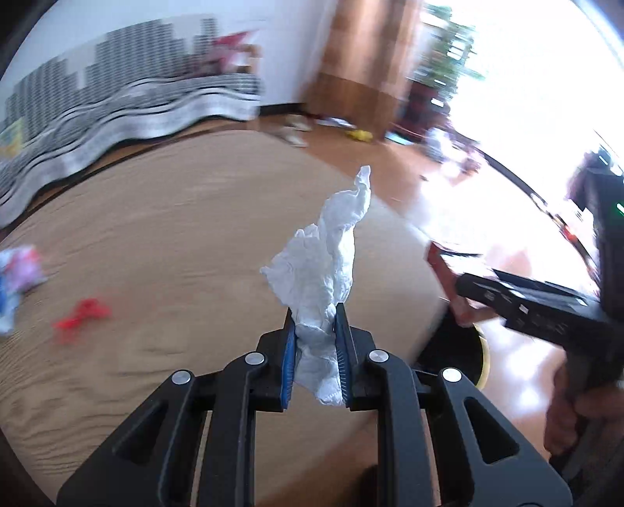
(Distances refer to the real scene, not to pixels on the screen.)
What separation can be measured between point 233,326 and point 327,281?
11.2cm

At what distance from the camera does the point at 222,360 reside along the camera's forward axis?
0.163 meters

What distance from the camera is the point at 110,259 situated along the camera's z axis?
0.654ft

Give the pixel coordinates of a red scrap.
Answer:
(80,314)

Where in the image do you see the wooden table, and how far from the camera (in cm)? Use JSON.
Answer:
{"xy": [164, 233], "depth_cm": 23.8}

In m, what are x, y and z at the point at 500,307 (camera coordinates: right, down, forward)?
(0.123, 0.036, 0.118)

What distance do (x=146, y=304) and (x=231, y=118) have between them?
100.8 centimetres

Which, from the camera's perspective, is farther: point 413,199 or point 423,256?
point 413,199

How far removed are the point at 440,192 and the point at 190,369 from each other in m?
1.601

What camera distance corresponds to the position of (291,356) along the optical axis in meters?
0.083

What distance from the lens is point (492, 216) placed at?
4.406 feet

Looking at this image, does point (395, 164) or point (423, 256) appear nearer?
point (423, 256)

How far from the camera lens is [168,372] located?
0.478 ft

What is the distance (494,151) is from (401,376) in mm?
3346

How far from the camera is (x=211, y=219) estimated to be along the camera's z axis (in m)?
0.263

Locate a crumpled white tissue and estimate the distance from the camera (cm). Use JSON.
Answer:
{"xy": [320, 265], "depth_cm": 11.8}

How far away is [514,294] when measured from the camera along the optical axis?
0.338ft

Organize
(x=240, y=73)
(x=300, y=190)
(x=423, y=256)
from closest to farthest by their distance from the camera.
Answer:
1. (x=423, y=256)
2. (x=300, y=190)
3. (x=240, y=73)

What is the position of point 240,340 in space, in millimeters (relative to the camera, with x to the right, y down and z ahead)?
(-58, 71, 177)

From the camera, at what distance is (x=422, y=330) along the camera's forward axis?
0.677ft
